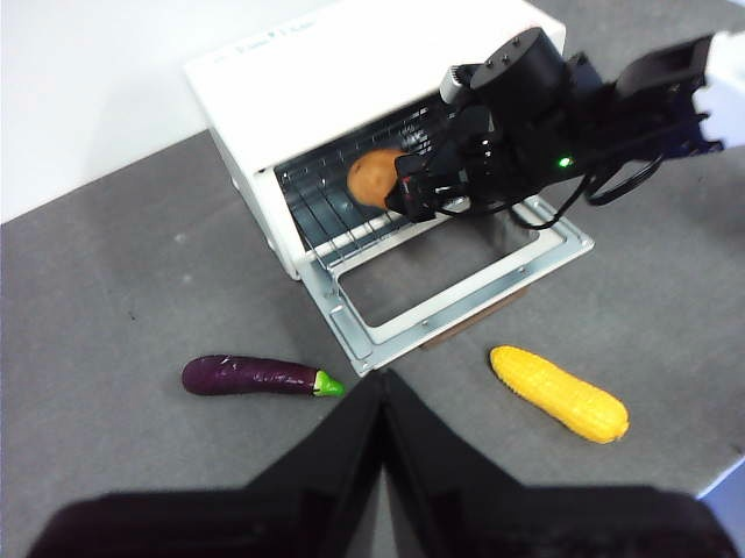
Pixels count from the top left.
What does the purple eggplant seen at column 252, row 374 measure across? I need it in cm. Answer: ~3.6 cm.
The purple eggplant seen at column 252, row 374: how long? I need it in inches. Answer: ~6.3 in.
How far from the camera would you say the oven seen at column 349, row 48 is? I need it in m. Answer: ~0.552 m.
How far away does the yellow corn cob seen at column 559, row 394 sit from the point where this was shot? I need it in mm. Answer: ~487 mm.
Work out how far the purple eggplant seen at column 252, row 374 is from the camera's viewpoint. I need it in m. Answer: ~0.540 m.
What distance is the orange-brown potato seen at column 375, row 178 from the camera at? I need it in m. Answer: ~0.533 m.
